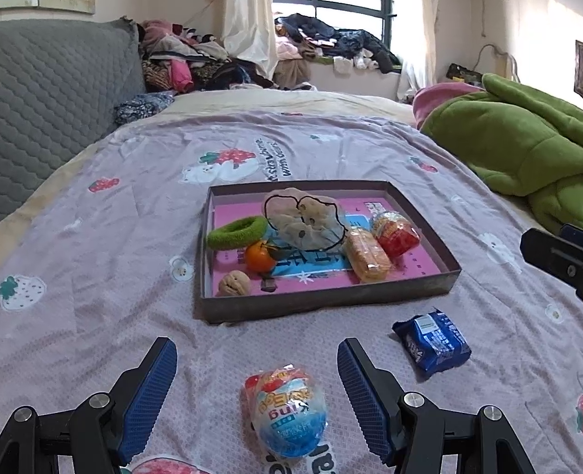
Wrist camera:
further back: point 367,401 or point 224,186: point 224,186
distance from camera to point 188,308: 26.9 centimeters
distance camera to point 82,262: 30.5 centimeters
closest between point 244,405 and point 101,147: point 244,405
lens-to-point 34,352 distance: 18.8 centimeters
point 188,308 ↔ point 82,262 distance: 17.9 centimeters
